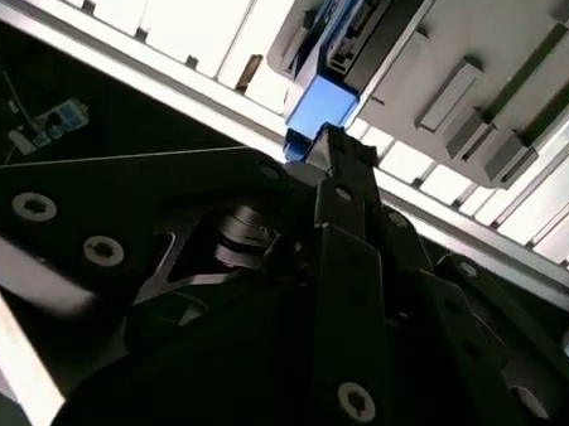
Distance of point column 148, row 37 from the lens, in m? No need to be exact. About 0.35 meters from the camera.
From where this photo was taken, how far away is point column 516, row 255, in m? No need to be exact. Close to 0.43 meters.
Give the depth of point column 182, row 362 relative to the camera. [m] No need to be exact. The camera is 0.07 meters from point column 182, row 362.
How much distance separates the camera from point column 283, row 22, in m? No need to be exact. It's roughly 0.34 meters from the lens.
Is point column 51, row 281 less than 0.04 meters out from the lens? Reply YES or NO. NO
I'm trying to figure out how much farther back point column 369, row 175 is than point column 24, row 259. Any idea, in m? No need to be exact. by 0.07 meters
Point column 51, row 281 to point column 283, row 22, how far, in m? No need to be exact. I get 0.30 meters.
